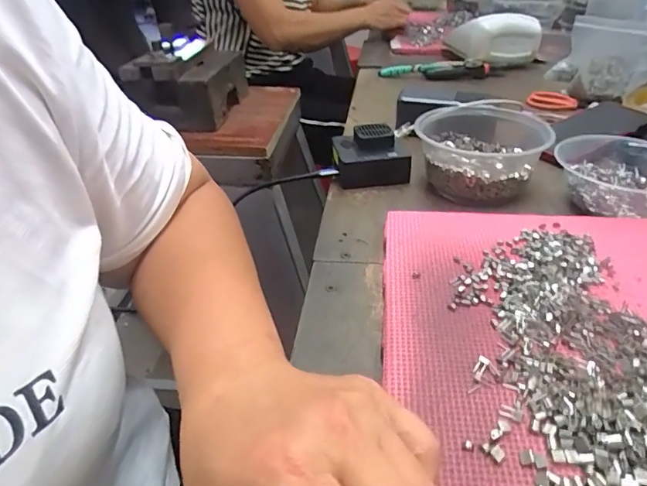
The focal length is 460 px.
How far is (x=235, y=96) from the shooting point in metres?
0.838

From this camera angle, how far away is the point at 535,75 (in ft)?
2.855

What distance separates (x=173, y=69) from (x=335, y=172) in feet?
1.160

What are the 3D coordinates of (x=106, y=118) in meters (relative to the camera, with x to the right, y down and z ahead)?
(-0.118, -0.068, 0.261)

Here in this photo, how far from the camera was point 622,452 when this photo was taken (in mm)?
218

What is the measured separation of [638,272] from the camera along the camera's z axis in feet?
1.102

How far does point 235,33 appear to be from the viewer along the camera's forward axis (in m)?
1.093

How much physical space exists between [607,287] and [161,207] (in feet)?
1.049

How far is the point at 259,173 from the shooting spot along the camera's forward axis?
705 mm

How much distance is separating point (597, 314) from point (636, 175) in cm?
23.5

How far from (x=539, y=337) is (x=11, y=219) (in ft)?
0.955

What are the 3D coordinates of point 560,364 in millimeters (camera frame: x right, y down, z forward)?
(142, 72, 266)

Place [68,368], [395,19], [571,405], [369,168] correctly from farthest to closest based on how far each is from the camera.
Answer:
[395,19], [369,168], [571,405], [68,368]

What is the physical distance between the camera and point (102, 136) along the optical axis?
0.252 metres

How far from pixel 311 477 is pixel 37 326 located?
142mm

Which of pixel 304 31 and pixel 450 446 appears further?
pixel 304 31

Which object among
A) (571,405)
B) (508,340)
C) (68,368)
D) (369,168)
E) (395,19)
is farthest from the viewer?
(395,19)

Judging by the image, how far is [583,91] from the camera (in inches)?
27.36

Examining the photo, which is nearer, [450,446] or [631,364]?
[450,446]

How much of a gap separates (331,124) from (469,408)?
3.110ft

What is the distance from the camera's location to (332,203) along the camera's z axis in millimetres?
476

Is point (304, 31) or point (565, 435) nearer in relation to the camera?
point (565, 435)

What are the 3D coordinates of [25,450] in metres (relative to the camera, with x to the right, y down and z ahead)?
(-0.122, 0.085, 0.199)
